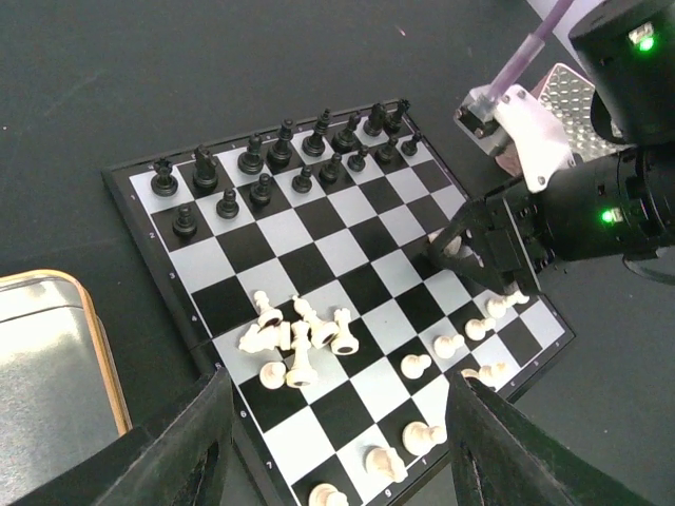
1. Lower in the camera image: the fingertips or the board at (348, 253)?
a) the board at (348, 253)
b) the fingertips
b
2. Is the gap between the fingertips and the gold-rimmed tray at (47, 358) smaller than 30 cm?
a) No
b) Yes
b
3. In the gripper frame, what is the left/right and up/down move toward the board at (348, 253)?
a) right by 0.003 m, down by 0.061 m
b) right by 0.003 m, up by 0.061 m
a
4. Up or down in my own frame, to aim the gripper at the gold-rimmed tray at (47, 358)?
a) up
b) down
b
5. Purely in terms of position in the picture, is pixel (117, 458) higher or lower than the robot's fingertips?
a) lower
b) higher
a
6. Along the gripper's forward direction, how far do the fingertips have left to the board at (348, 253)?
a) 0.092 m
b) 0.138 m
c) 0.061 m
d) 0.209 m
d
